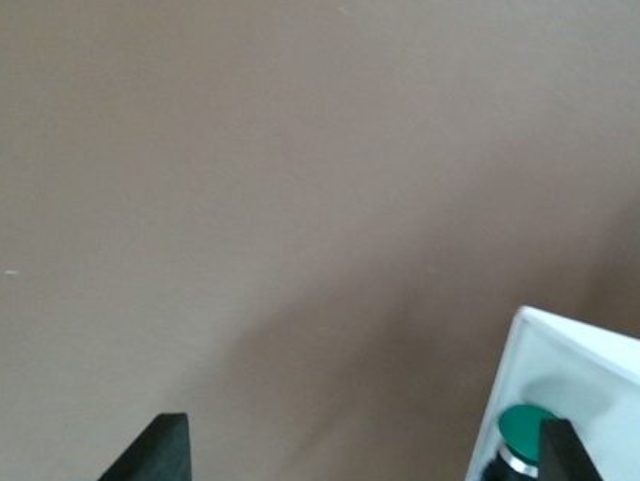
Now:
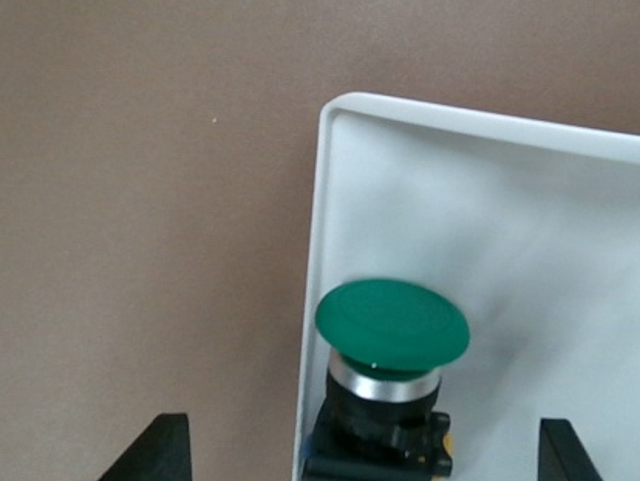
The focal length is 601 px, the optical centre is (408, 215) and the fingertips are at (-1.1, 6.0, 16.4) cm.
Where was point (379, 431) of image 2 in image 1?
out of view
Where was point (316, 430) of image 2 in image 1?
[483, 480]
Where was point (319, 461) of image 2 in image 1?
out of view
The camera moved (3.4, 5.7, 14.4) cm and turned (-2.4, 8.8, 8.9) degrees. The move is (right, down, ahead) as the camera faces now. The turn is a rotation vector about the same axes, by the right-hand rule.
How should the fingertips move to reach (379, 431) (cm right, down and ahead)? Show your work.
In image 1: out of view, so can't triangulate
Depth ~ 15.0 cm
Right of the camera = (x - centre x) * depth / focal length = (379 - 408) * 15.0 / 601 = -0.7 cm
Down from the camera = (y - centre y) * depth / focal length = (431 - 215) * 15.0 / 601 = 5.4 cm
From the fingertips = (right, down, depth) - fingertips = (-0.7, 5.4, 15.0) - (-1.1, 6.0, 16.4) = (0.4, -0.6, -1.4) cm
Between the fingers? yes
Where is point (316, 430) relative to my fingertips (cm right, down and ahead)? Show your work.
In image 1: (483, 480)
Lens distortion: small
Corrected for the turn = (483, 480) rotated by (2.4, -8.8, -8.9) degrees = (427, 440)
Disparity in x = 427 - 316 = 111 px
Pixels from centre = 427 - 408 = 19 px
Depth = (focal length * move right - pixels from centre * move ahead) / disparity = (601 * 3.4 - 19 * 14.4) / 111 = (2043.4 - 273.6) / 111 = 1769.8 / 111 = 15.9 cm
Right of the camera = (x - centre x) * depth / focal length = (316 - 408) * 15.9 / 601 = -2.4 cm
Down from the camera = (y - centre y) * depth / focal length = (430 - 215) * 15.9 / 601 = 5.7 cm
From the fingertips = (right, down, depth) - fingertips = (-2.4, 5.7, 15.9) - (-1.1, 6.0, 16.4) = (-1.3, -0.3, -0.5) cm
Between the fingers? yes
